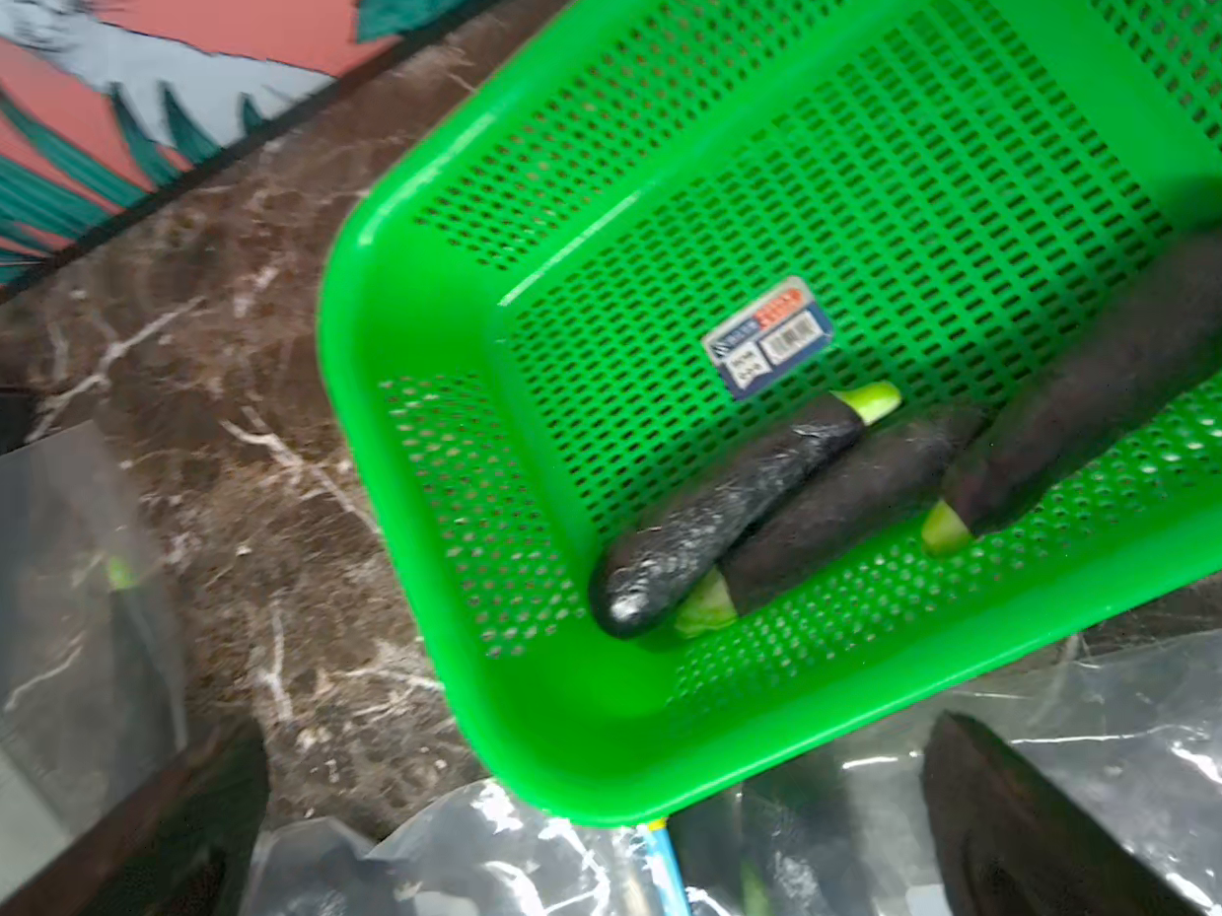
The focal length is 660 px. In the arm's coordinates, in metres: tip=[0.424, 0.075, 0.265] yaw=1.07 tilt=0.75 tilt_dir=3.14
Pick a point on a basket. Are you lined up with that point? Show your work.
Basket: pixel (432, 477)
Where the gripper would land if lowered vertically: (793, 583)
Gap right in the picture ≈ -0.149 m
Gap up in the picture ≈ 0.041 m
Picture right, in the arm's axes = (cos(yaw), sin(yaw)) = (cos(1.07), sin(1.07)) = (0.480, 0.877)
Picture up, in the arm's axes = (-sin(yaw), cos(yaw)) = (-0.877, 0.480)
Move = gap right * picture right + gap up * picture up = -0.149 * (0.480, 0.877) + 0.041 * (-0.877, 0.480) = (-0.107, -0.111) m
Goal = tip + move = (0.424, 0.075) + (-0.107, -0.111) = (0.317, -0.036) m
Length of the move = sqrt((-0.107)^2 + (-0.111)^2) = 0.154 m
Lined up (within 0.02 m)? 0.154 >= 0.02, so no
